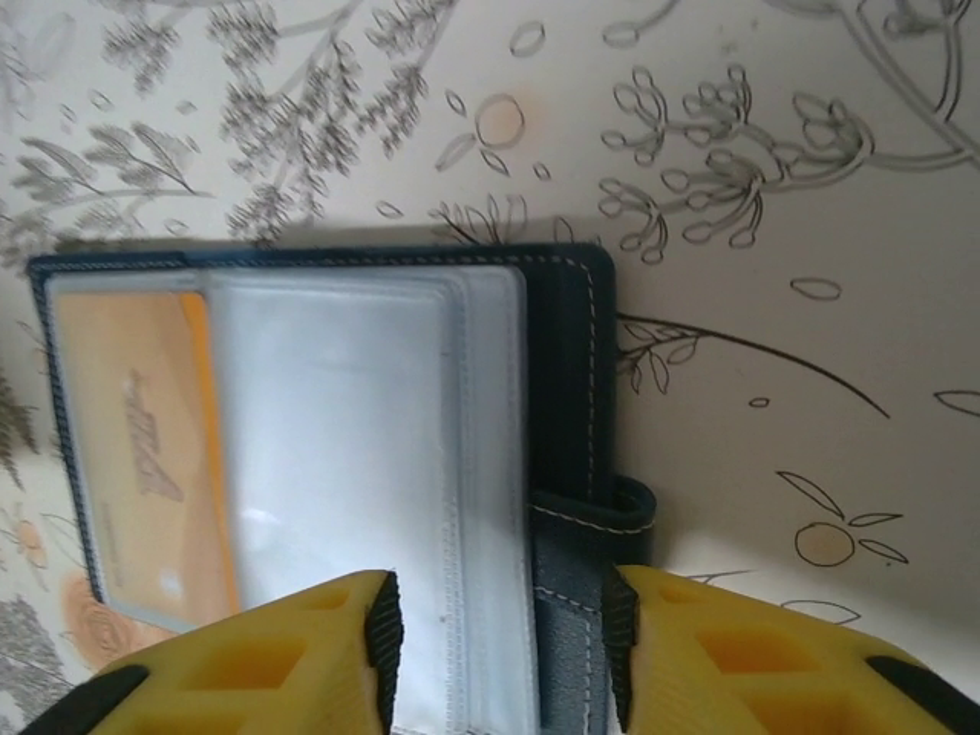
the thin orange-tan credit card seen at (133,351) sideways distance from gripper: left: 8.9 cm
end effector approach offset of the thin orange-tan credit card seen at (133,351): 6.5 cm
